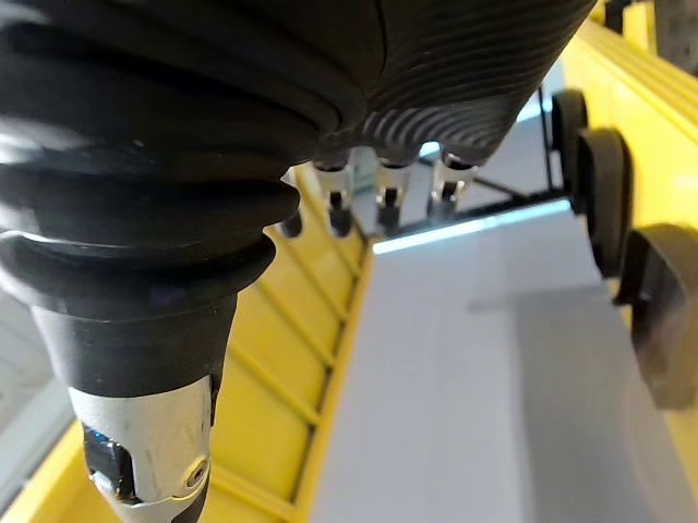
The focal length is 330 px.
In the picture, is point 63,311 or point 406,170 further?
point 406,170

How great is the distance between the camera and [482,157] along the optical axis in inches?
5.18

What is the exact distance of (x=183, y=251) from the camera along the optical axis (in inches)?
2.38

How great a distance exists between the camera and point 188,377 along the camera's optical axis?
83 mm

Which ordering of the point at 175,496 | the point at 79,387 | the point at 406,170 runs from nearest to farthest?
the point at 79,387, the point at 175,496, the point at 406,170

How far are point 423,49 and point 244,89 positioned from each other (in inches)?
1.45

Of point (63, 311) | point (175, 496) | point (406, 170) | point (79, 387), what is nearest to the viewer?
point (63, 311)

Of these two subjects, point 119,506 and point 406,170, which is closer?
point 119,506

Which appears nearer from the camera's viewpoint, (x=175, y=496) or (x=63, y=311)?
(x=63, y=311)

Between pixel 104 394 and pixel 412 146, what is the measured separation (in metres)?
0.119

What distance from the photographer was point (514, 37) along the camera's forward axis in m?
0.070

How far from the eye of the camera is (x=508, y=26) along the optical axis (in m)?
0.067

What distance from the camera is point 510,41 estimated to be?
0.232 ft

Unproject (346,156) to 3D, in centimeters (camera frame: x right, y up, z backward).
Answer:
(0.2, 5.3, -14.4)

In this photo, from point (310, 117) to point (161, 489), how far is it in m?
0.115

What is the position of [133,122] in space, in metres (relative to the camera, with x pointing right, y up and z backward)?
(-0.028, 0.021, -0.044)

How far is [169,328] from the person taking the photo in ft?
0.227

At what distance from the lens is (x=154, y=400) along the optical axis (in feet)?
0.280

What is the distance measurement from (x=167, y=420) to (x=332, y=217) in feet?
0.441

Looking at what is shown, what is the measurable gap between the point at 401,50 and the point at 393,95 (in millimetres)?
15

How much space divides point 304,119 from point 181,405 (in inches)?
3.14

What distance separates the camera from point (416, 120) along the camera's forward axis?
0.333 feet

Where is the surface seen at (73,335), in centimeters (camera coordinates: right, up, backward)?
(-5.1, -1.1, -6.2)
